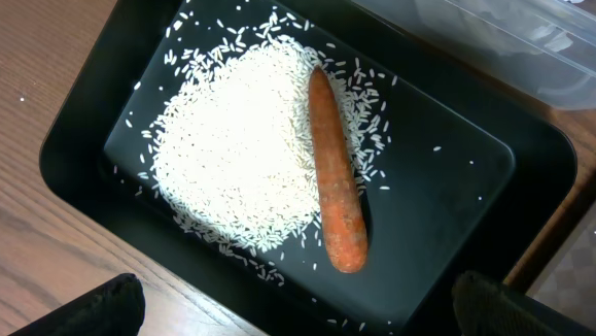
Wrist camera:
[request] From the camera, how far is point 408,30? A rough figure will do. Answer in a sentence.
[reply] The camera sees point 408,30 at a depth of 22 centimetres.
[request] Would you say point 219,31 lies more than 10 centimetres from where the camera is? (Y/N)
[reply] Y
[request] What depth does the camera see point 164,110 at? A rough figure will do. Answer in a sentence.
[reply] In this image, the depth of point 164,110 is roughly 23 centimetres.
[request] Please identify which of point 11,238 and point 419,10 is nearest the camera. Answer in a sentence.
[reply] In the depth comparison of point 11,238 and point 419,10, the closer one is point 419,10.
